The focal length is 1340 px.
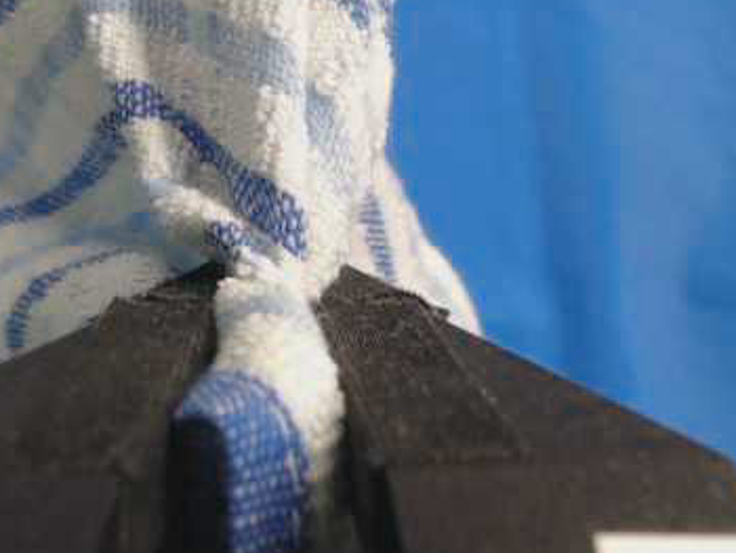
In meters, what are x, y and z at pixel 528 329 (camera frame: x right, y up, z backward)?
(0.067, -0.022, -0.566)

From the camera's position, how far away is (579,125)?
61.3cm

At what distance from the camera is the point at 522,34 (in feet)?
2.082

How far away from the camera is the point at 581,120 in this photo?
61.5 cm

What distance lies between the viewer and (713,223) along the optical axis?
593 mm

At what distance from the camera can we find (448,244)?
0.583 m

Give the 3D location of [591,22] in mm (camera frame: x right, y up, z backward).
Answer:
(106, 120, -639)

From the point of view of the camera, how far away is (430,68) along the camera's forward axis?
24.59 inches

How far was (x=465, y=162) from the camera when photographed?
0.602 meters

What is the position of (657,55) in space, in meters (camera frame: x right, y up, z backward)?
(0.134, 0.103, -0.632)

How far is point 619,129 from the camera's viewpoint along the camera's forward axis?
24.13 inches

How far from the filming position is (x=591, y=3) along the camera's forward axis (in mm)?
644
